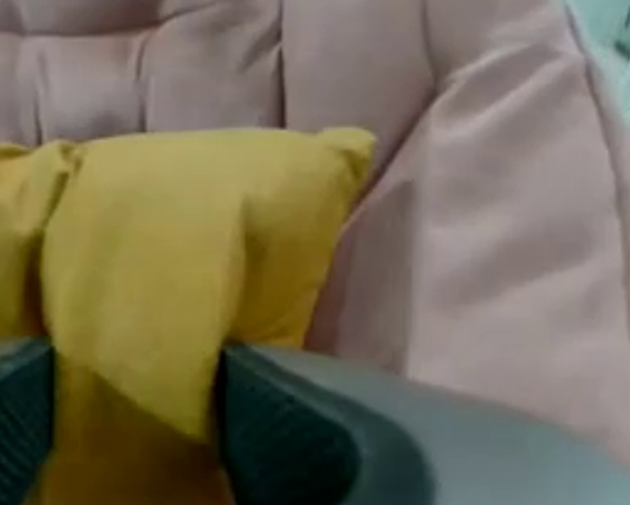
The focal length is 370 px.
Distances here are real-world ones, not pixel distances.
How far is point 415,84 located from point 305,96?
0.078 metres

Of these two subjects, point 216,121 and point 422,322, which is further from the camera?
point 216,121

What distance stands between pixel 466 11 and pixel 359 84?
0.076 meters

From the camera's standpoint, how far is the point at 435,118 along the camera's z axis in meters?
0.200

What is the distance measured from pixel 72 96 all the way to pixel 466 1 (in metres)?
0.292

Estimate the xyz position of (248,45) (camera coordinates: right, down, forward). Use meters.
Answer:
(-0.042, -0.160, 0.264)

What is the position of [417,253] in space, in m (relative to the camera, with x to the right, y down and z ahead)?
(0.047, 0.001, 0.184)

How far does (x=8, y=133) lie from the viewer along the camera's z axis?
0.229m

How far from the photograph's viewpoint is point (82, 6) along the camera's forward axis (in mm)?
219

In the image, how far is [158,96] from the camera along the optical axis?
10.25 inches

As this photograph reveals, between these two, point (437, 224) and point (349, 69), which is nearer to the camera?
point (437, 224)

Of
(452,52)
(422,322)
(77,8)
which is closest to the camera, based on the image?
(422,322)

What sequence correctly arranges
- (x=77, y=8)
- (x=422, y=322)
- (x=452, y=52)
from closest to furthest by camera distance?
(x=422, y=322) → (x=452, y=52) → (x=77, y=8)

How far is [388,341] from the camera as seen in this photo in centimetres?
18.2

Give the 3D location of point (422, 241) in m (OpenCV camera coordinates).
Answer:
(0.049, -0.004, 0.184)

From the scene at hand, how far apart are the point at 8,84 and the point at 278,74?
0.777 feet

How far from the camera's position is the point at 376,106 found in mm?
232

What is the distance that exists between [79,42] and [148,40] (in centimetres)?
6.4

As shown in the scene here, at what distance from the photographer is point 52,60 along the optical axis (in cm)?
23.2

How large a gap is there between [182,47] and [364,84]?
146 mm

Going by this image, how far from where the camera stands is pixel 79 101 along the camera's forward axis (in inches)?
9.64

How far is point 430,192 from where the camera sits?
0.188 metres
